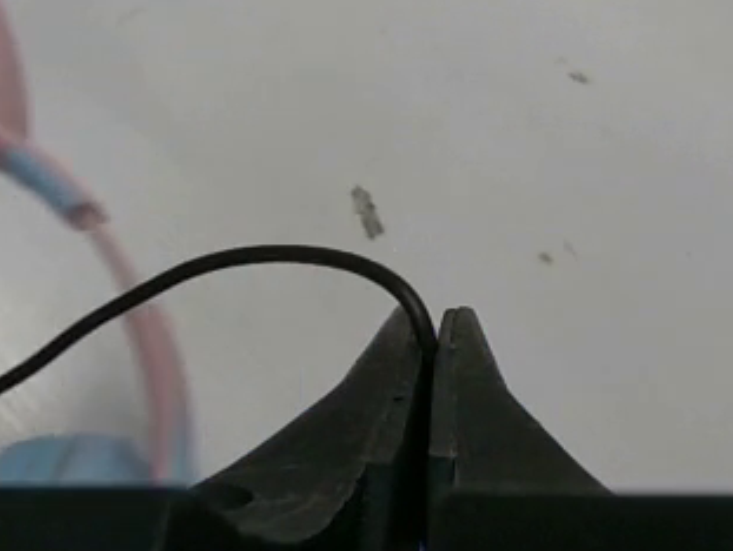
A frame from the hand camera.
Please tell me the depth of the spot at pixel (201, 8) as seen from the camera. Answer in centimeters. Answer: about 53.1 centimeters
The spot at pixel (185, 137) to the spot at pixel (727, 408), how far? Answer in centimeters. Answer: about 32.4 centimeters
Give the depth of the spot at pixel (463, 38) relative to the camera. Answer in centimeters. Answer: about 55.4 centimeters
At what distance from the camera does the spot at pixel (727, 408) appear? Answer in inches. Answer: about 19.2 inches
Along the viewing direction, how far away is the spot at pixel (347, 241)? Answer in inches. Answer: about 19.3 inches
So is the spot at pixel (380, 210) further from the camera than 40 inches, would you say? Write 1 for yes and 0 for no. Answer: 0
